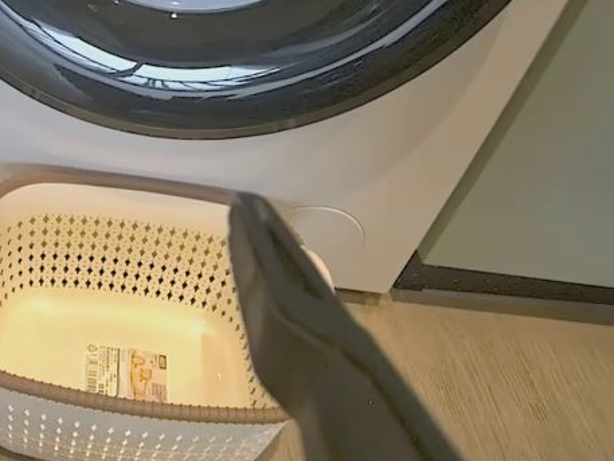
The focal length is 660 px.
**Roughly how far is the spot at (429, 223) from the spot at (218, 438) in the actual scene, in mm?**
About 315 millimetres.

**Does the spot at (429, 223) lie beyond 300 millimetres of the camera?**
Yes.

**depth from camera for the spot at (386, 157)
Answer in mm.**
About 641 millimetres.

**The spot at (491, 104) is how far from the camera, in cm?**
About 61.1 centimetres.

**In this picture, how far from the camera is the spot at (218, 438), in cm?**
About 51.3 centimetres.

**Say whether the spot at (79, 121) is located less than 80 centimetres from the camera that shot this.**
Yes.

